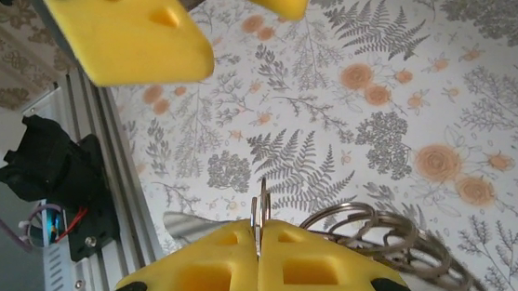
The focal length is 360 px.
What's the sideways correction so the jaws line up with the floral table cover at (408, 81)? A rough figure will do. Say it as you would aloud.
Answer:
nineteen centimetres right
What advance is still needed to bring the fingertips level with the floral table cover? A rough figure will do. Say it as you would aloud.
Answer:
thirty-three centimetres
